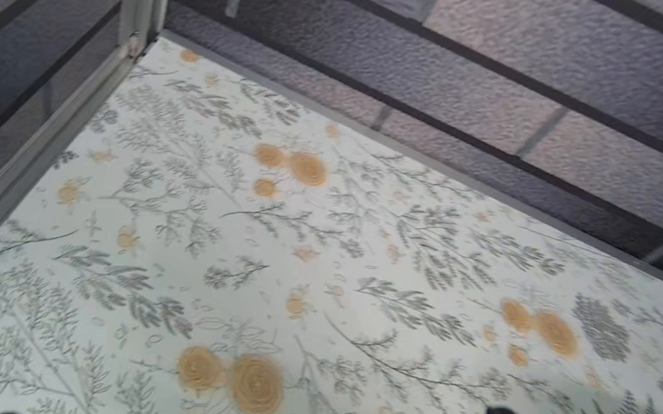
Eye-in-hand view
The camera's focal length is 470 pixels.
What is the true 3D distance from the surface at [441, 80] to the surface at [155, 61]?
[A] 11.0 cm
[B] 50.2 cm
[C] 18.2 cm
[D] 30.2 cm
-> [D] 30.2 cm
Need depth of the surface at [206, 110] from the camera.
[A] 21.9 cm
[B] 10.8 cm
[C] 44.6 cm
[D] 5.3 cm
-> [C] 44.6 cm
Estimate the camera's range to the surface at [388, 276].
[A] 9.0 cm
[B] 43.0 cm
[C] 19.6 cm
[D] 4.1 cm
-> [B] 43.0 cm
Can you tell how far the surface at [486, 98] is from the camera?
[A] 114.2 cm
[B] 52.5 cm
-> [B] 52.5 cm
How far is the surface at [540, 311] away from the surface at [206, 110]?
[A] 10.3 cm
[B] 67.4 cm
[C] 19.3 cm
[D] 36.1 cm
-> [D] 36.1 cm
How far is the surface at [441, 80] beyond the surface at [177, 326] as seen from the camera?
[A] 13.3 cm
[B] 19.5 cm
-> [B] 19.5 cm
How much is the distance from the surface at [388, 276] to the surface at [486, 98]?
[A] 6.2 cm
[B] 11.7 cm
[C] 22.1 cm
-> [C] 22.1 cm
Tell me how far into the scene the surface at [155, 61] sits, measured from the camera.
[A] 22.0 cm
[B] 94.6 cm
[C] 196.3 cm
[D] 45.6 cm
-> [D] 45.6 cm
